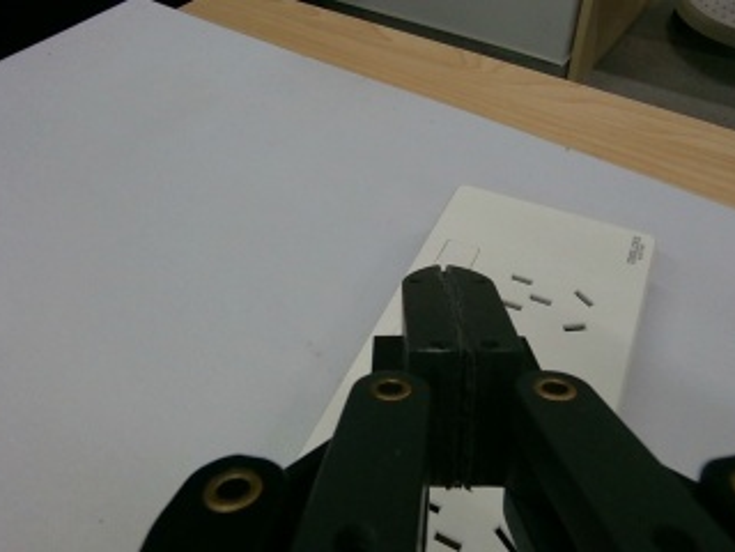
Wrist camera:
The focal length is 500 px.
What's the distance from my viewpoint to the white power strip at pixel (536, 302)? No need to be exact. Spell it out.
Seven inches
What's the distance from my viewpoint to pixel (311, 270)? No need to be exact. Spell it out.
Nine inches
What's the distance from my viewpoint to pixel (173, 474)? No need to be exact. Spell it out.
Seven inches
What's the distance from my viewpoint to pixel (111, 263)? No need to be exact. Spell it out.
Ten inches
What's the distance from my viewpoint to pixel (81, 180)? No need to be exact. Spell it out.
Twelve inches
